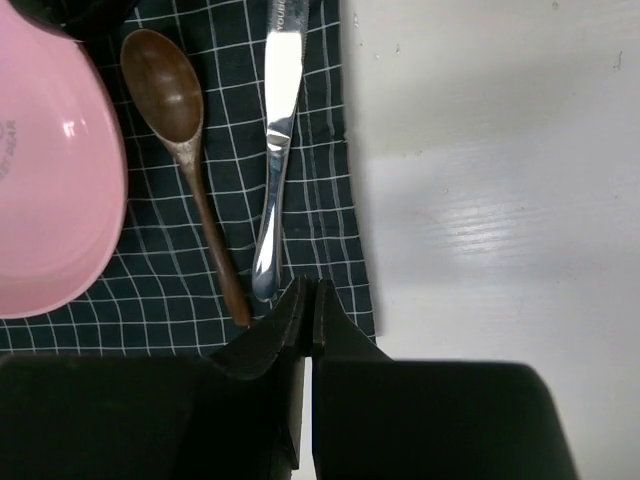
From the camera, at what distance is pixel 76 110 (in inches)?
7.48

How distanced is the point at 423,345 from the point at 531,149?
12.8 centimetres

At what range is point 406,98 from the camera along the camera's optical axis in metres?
0.181

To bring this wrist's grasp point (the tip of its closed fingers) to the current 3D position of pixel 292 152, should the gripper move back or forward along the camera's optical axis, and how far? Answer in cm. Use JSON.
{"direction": "forward", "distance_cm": 3.9}

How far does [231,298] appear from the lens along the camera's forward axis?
226 mm

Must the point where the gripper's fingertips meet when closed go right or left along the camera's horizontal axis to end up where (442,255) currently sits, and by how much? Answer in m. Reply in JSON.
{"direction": "right", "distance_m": 0.068}

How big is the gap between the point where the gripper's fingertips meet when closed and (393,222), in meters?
0.077

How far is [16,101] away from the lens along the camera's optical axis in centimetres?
19.3

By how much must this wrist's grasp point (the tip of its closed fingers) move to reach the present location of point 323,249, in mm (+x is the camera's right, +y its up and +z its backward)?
(3, 13, -58)

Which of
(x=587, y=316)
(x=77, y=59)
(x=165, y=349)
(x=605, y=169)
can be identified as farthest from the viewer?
(x=165, y=349)

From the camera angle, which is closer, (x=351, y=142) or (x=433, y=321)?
(x=351, y=142)

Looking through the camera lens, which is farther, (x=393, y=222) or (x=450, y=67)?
(x=393, y=222)

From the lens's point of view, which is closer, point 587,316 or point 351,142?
point 351,142

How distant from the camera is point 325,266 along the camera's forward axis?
21.2 centimetres

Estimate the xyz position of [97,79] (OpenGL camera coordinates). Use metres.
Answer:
(-0.099, 0.067, -0.166)

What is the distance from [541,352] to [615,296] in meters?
0.052

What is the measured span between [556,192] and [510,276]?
0.167 ft

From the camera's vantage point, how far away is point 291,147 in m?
0.187

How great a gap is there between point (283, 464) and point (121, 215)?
0.156 metres

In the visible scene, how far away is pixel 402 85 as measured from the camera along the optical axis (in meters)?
0.179

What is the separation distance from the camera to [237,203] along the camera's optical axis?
0.205 metres

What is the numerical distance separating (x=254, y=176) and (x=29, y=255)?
149 mm

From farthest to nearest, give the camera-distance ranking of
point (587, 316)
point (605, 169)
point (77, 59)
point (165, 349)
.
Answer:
point (165, 349)
point (587, 316)
point (605, 169)
point (77, 59)

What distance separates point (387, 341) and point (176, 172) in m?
0.157

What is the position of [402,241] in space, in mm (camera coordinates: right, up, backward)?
(40, -2, -213)

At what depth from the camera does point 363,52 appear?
0.175 metres

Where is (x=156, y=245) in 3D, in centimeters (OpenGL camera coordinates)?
(-9.9, -0.5, -22.4)
